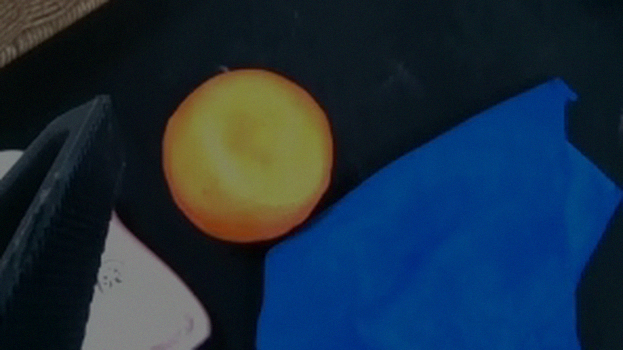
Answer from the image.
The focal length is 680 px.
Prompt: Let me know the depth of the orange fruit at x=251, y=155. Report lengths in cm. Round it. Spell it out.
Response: Twenty-eight centimetres

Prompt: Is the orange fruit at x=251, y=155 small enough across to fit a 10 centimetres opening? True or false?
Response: True

